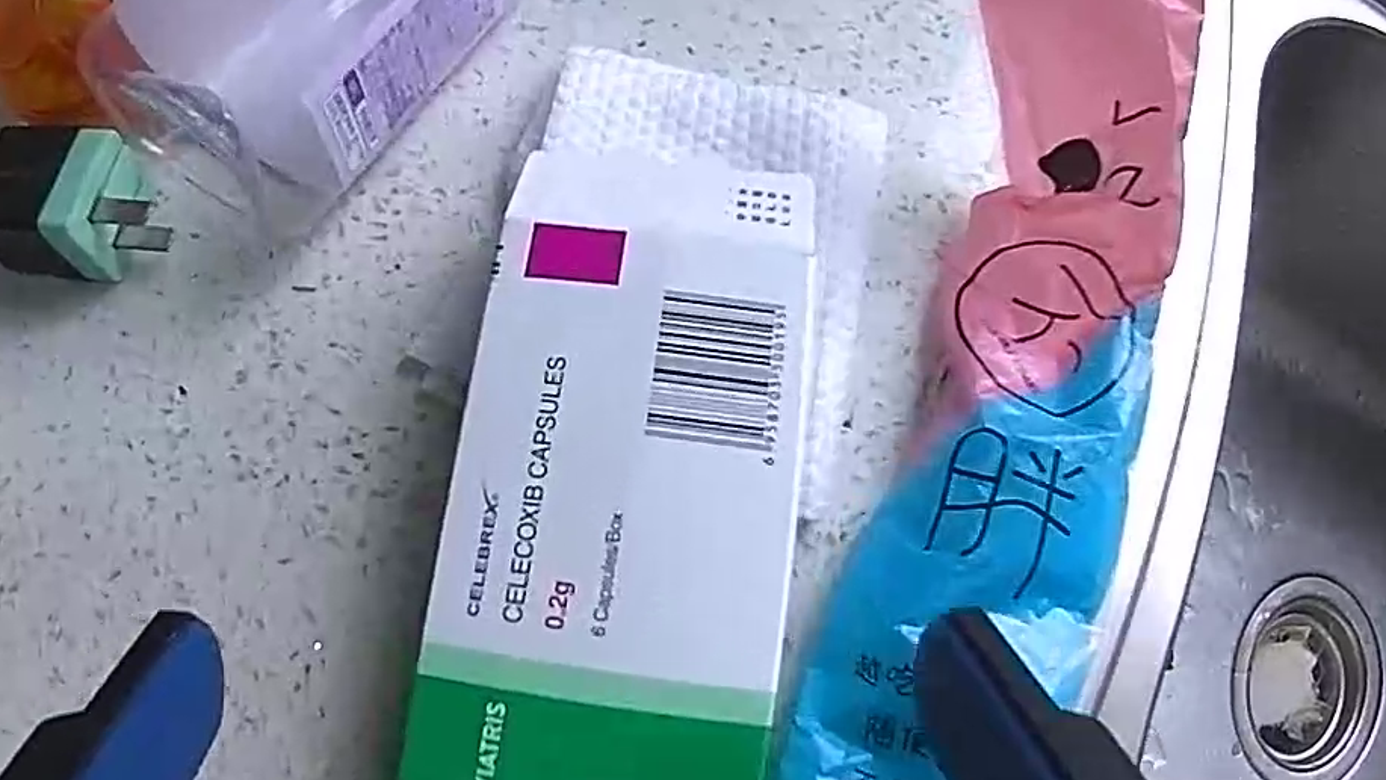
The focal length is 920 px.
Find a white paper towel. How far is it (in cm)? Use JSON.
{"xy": [608, 99], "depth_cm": 19.7}
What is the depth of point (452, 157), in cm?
20.6
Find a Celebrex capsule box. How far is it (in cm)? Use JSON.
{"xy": [608, 603], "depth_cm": 13.6}
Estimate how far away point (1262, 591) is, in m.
0.33
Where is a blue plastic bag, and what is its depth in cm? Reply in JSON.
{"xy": [1002, 522], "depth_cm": 14.4}
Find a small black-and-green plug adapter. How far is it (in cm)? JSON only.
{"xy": [62, 201], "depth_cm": 17.9}
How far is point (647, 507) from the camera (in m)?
0.14
